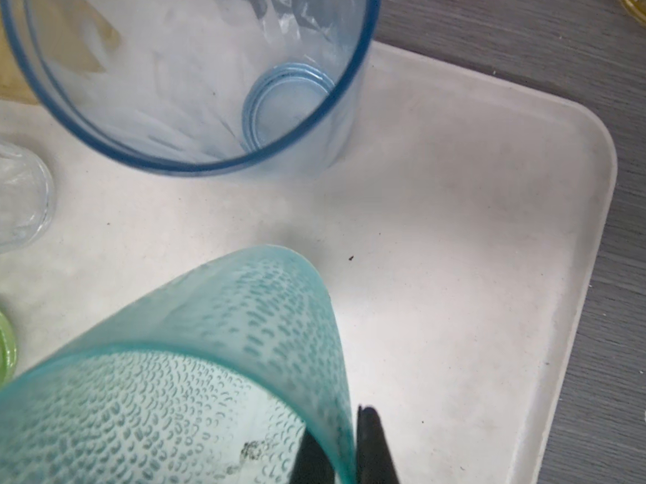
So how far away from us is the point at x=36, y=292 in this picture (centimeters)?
24.4 centimeters
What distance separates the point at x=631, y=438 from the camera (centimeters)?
20.6 centimeters
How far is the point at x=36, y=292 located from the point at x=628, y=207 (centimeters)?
35.1 centimeters
